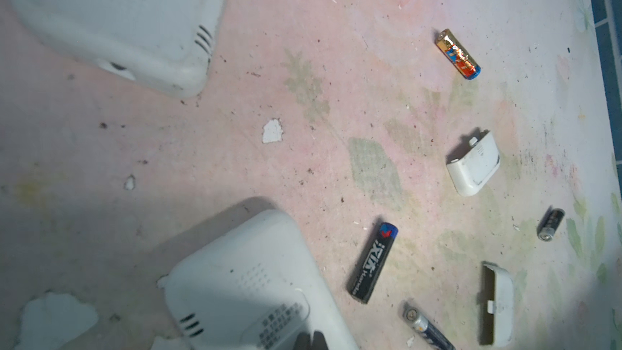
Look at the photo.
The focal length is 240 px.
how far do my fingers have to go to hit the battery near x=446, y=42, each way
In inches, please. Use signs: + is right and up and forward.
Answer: [4.0, 4.1, 5.6]
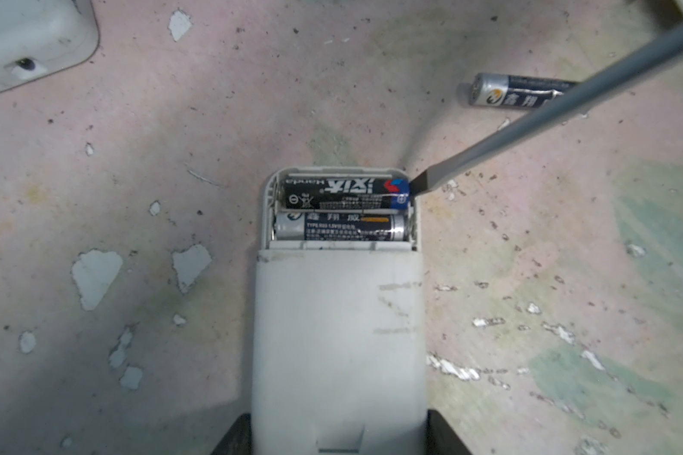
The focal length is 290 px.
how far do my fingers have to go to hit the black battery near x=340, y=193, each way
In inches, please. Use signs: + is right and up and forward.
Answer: [0.1, 2.5, 1.3]
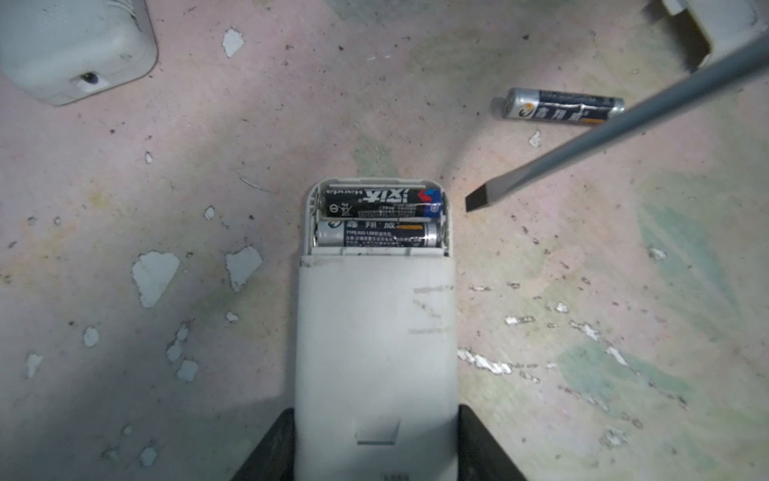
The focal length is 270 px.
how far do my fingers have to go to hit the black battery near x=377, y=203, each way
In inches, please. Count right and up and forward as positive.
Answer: [0.1, 2.5, 1.3]
